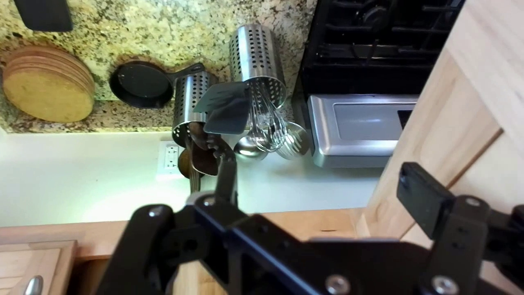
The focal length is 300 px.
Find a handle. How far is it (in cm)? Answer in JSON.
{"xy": [195, 68], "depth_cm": 76.7}
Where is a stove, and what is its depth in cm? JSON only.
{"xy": [377, 38], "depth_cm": 75.6}
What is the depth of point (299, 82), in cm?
83.4
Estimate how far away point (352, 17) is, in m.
0.702
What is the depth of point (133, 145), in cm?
78.9
